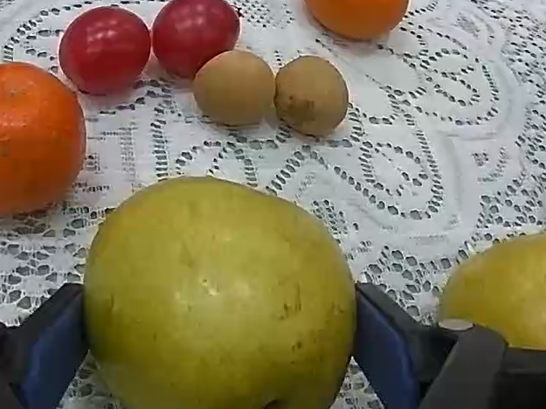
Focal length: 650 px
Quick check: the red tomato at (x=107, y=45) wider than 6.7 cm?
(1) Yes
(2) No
2
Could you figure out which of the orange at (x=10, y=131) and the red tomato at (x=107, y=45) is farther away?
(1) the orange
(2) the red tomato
2
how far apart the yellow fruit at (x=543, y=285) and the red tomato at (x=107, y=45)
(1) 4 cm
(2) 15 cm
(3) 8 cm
2
